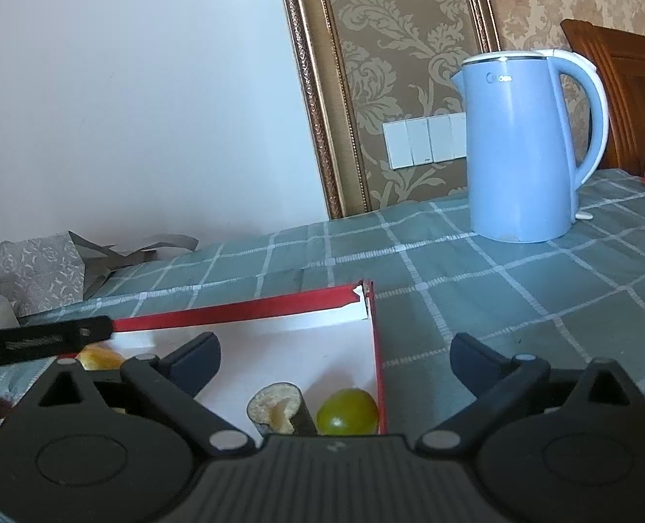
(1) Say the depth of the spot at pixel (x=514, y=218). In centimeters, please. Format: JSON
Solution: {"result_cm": 39.0}
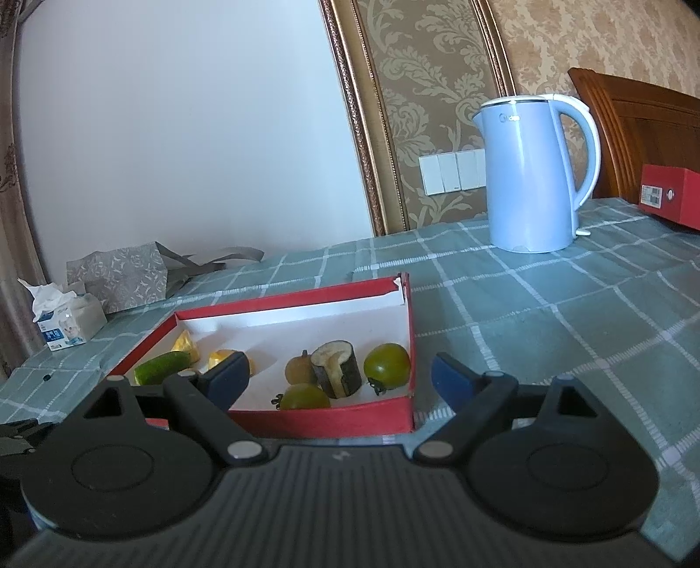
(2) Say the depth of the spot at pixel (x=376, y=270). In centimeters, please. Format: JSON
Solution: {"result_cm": 48.7}
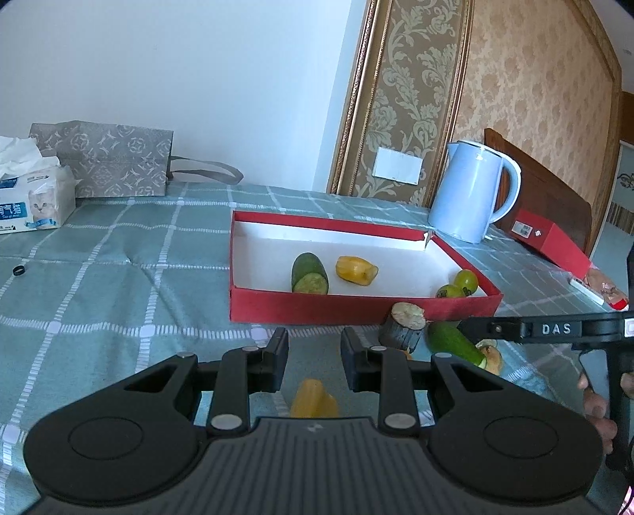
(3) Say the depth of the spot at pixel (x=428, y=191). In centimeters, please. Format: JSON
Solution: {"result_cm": 92.5}
